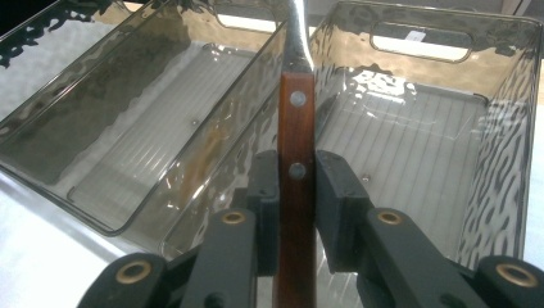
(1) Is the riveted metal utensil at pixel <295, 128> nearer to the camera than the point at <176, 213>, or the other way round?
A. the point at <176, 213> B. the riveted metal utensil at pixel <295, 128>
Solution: B
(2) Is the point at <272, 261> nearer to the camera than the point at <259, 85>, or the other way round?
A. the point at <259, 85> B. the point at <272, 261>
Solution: B
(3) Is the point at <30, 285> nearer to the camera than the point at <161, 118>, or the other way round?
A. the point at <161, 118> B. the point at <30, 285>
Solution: B
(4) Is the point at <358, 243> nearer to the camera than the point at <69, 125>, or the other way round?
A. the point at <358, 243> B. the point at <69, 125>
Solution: A
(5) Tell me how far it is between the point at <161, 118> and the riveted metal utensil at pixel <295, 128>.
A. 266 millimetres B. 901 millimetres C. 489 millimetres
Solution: A
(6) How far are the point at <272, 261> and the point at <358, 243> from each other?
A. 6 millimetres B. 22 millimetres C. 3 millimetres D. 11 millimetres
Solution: B
